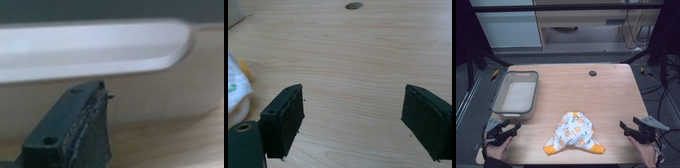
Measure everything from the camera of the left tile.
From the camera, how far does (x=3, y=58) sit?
0.732ft

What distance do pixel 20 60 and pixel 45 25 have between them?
102 millimetres

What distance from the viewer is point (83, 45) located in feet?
0.763

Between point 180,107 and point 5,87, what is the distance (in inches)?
3.38

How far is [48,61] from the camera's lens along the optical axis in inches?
8.80

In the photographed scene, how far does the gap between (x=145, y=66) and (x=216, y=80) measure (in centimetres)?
4.2

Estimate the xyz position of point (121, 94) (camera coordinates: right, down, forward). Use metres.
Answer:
(0.005, 0.005, 0.167)

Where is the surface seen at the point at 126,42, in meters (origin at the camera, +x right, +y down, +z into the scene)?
(0.010, -0.028, 0.238)

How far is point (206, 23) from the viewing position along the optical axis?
13.3 cm

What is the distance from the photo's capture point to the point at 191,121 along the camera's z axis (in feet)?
0.646

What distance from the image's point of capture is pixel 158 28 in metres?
0.248

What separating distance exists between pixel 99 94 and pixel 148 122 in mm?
104

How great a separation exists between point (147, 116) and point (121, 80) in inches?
1.51

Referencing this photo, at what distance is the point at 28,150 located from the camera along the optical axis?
71 millimetres

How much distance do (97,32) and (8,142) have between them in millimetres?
94

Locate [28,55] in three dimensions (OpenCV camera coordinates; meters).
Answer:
(-0.049, -0.017, 0.225)

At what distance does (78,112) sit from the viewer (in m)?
0.083

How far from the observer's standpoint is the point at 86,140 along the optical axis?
3.23 inches
